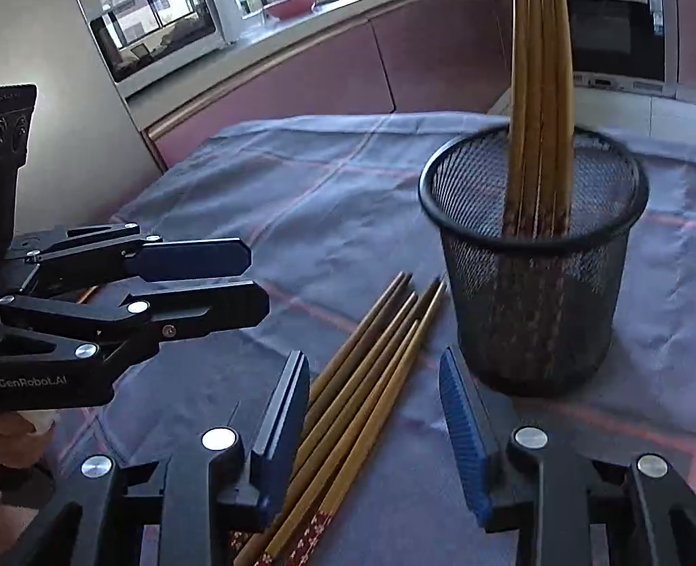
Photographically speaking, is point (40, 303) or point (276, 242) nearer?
point (40, 303)

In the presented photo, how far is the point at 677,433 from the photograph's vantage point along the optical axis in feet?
0.434

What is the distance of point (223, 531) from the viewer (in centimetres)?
6.0

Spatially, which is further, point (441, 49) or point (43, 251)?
point (441, 49)

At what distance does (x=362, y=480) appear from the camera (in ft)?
0.576

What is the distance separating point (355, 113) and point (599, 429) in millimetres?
1065

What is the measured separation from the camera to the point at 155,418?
0.236 meters

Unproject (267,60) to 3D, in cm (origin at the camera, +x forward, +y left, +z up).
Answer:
(81.9, 18.6, 48.8)

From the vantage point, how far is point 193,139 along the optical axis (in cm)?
73.5

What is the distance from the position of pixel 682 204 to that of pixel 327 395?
0.261m

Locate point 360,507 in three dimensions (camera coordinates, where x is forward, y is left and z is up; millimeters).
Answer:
(166, -5, -100)

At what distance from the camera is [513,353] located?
165 millimetres

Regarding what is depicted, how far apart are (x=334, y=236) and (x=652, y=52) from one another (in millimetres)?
2297

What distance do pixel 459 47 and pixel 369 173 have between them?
1.448m

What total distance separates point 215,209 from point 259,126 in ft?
0.622

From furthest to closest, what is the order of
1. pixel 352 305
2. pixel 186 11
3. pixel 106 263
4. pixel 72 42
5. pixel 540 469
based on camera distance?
pixel 186 11, pixel 72 42, pixel 352 305, pixel 106 263, pixel 540 469

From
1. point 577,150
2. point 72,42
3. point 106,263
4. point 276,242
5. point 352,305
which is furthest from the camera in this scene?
point 72,42

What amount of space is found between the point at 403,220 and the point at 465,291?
0.150 meters

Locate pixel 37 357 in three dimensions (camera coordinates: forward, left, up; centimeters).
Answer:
(9.9, 9.4, -2.4)

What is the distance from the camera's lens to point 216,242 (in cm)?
19.1

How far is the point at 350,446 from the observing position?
0.618 feet

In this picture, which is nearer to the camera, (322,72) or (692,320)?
(692,320)

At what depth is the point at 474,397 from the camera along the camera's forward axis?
9.6cm
